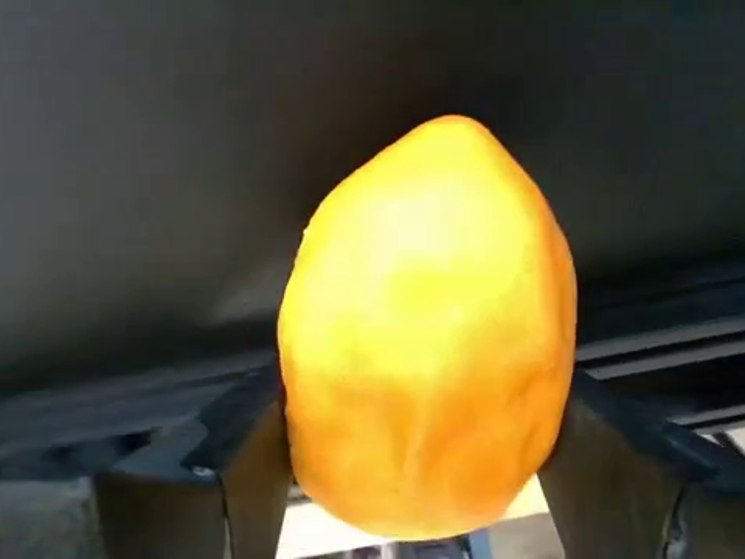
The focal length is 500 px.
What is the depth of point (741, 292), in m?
0.132
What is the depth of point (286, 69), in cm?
8.9
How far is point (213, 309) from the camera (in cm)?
12.9
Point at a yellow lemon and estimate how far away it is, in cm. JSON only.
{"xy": [427, 326], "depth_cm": 7.4}
